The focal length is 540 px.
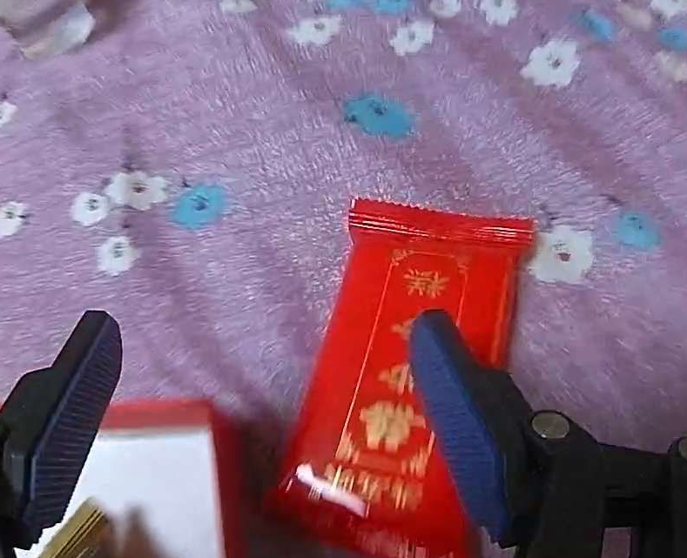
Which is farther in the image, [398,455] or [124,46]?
[124,46]

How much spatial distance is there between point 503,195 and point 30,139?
0.759ft

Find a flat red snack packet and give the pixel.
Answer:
(405,366)

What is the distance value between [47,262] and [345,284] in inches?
5.09

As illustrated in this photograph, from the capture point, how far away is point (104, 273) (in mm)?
198

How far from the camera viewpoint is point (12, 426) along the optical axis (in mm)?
72

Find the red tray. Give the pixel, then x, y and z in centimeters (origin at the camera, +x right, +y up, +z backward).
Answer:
(235,523), at (-2.8, -7.2, -14.2)

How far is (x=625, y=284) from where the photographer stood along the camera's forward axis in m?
0.167

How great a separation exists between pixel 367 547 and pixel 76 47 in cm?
30.6

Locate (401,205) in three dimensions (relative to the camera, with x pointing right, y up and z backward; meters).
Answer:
(0.020, 0.025, -0.185)

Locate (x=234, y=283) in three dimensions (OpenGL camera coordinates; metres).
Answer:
(-0.039, -0.002, -0.191)

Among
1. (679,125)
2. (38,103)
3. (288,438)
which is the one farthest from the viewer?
(38,103)

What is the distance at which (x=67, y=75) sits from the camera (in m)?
0.262

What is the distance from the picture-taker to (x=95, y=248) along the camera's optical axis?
205mm

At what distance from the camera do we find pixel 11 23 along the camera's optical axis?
25.3cm

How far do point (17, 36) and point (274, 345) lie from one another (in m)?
0.263

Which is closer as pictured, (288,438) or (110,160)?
(288,438)

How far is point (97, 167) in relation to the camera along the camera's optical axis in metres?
0.225

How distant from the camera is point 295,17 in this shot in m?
0.251
